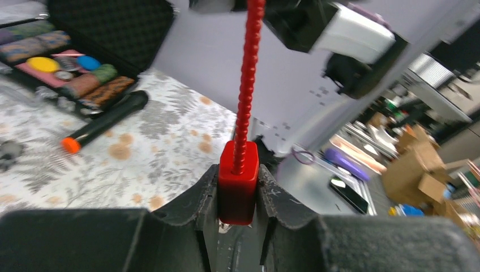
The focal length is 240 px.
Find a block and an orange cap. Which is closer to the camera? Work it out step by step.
Block: pixel (247, 85), depth ≈ 9.2 cm
Orange cap: pixel (71, 145), depth ≈ 45.7 cm
Depths: 9.2 < 45.7
Closer to the camera: block
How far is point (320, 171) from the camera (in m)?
0.895
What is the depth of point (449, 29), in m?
0.644
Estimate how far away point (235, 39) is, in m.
0.751
